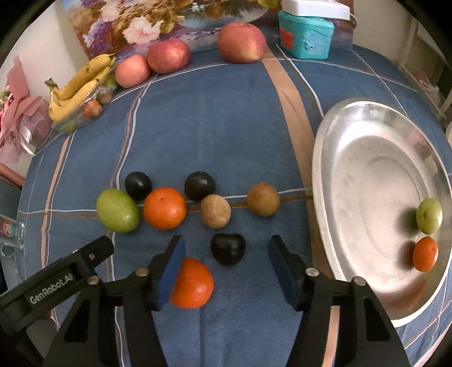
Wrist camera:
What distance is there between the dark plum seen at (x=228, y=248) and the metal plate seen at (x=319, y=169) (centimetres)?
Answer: 8 centimetres.
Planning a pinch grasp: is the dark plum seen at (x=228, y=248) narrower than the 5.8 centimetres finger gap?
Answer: Yep.
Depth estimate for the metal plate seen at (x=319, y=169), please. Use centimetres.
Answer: 11 centimetres.
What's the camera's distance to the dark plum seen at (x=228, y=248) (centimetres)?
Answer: 11 centimetres.
